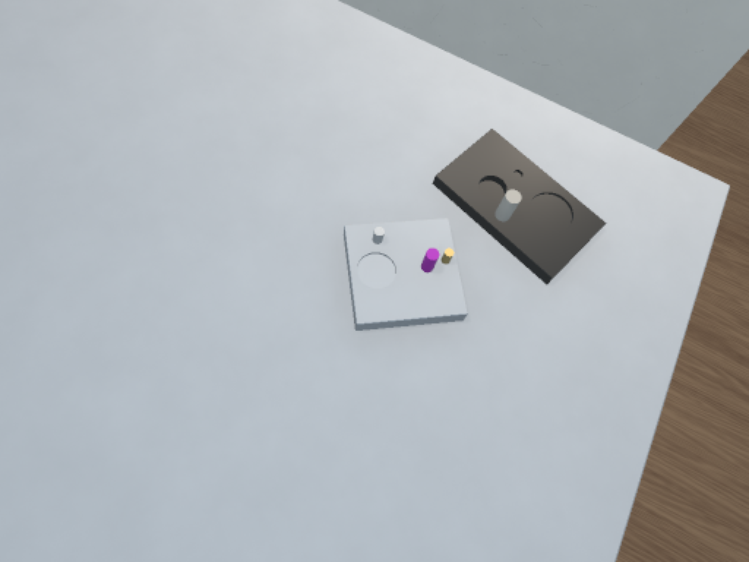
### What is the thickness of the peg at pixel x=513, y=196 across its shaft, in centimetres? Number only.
1.6

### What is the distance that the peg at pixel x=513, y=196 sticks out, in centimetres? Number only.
3.4

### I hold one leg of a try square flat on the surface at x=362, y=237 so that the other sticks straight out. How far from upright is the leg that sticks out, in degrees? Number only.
0

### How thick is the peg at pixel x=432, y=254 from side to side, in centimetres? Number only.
1.2

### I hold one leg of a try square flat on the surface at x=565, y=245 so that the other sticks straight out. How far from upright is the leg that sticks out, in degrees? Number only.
0

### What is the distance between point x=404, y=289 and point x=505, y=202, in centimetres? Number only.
12.7

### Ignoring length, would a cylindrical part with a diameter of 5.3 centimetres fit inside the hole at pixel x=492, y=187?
No.

